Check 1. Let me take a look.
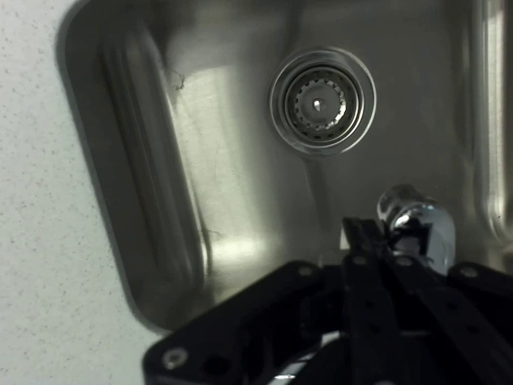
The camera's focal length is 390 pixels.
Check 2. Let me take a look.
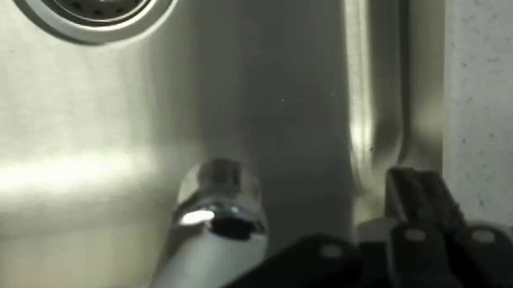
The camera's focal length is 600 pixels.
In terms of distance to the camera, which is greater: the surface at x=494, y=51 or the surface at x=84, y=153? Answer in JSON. {"answer": "surface at x=84, y=153"}
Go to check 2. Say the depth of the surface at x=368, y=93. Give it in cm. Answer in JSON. {"answer_cm": 43.4}
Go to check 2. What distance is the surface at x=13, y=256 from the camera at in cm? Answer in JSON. {"answer_cm": 45.2}
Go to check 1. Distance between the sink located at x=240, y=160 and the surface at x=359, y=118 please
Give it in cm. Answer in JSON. {"answer_cm": 14.2}
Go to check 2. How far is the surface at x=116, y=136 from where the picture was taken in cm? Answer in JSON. {"answer_cm": 46.3}
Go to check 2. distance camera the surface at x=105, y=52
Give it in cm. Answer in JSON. {"answer_cm": 44.2}
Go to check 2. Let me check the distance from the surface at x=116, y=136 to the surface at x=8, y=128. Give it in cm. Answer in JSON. {"answer_cm": 7.6}
